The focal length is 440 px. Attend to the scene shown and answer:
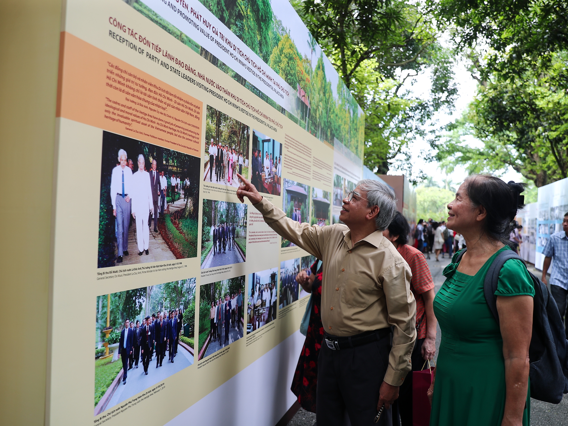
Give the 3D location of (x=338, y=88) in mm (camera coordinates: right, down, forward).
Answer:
(614, -1412, 5049)

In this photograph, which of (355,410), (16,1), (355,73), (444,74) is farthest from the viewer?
(444,74)

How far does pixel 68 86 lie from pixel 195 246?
96 centimetres

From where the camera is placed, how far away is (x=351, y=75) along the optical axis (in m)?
10.6

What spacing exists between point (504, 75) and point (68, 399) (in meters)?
12.2

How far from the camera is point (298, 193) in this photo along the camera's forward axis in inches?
147

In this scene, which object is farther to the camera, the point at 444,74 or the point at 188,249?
the point at 444,74

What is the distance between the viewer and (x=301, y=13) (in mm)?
9163

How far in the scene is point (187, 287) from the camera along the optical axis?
2.09 metres

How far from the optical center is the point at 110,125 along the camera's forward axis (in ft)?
5.13

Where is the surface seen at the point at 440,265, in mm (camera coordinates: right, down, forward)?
(6353, 2144, 18037)

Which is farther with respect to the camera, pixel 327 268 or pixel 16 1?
pixel 327 268

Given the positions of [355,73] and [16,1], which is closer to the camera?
[16,1]

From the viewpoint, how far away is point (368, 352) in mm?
2513

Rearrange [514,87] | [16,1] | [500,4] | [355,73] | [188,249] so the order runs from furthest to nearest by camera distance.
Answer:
[514,87]
[355,73]
[500,4]
[188,249]
[16,1]

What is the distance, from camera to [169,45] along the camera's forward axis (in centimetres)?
190

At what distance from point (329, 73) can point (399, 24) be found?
192 inches

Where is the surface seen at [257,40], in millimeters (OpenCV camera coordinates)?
(-168, -1110, 2838)

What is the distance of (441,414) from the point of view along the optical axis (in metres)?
2.07

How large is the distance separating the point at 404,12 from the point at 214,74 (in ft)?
39.5

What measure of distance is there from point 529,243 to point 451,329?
20.7 m

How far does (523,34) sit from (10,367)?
12028 millimetres

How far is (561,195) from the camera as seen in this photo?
1365 cm
